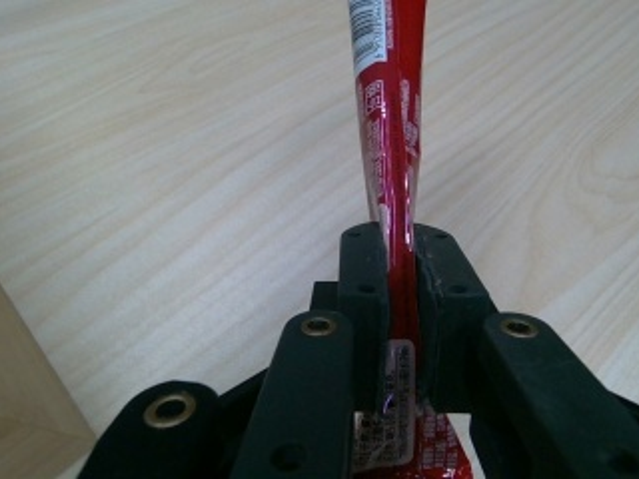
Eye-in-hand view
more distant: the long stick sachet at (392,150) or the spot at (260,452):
the long stick sachet at (392,150)
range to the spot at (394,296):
9 cm
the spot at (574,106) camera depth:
21 cm
